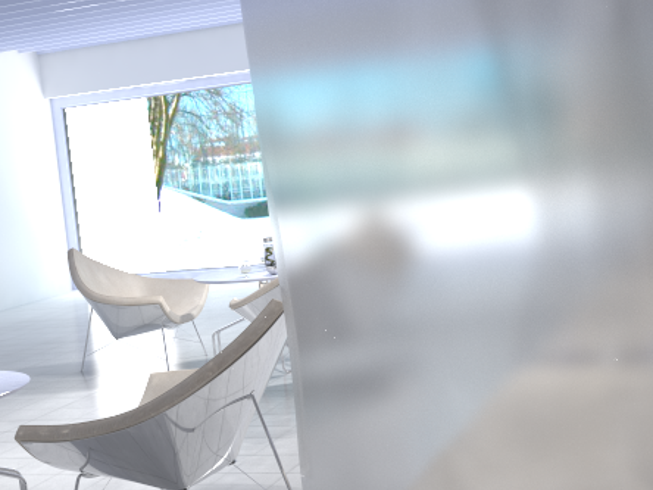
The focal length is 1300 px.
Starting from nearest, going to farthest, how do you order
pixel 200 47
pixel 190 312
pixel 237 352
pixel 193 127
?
pixel 237 352, pixel 190 312, pixel 200 47, pixel 193 127

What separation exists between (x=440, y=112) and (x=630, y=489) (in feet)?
2.34

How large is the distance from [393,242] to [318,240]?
14cm

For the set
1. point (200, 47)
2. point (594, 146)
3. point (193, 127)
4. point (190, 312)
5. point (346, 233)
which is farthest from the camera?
point (193, 127)

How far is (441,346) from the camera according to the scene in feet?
7.60

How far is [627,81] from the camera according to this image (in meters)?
2.17

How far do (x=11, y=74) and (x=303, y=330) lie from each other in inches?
425

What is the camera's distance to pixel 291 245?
2386mm

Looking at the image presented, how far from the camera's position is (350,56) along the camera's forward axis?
2.31 metres

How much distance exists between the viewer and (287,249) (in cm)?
239

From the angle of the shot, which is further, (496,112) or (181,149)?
(181,149)

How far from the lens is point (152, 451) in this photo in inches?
149

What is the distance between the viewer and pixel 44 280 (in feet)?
42.4

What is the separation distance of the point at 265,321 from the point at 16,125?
9.30 m

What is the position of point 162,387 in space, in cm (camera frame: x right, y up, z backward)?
(-57, -50, -454)

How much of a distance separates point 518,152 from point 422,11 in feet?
0.97

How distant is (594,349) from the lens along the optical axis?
2234 mm

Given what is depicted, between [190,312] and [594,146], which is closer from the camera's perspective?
[594,146]

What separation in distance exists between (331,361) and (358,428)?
132mm

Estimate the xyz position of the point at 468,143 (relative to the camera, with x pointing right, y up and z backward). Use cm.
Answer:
(24, 17, -227)

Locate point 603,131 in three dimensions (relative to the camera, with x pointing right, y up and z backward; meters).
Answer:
(0.45, 0.19, -2.19)

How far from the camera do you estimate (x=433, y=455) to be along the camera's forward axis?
2.34 m

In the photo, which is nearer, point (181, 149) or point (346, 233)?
point (346, 233)
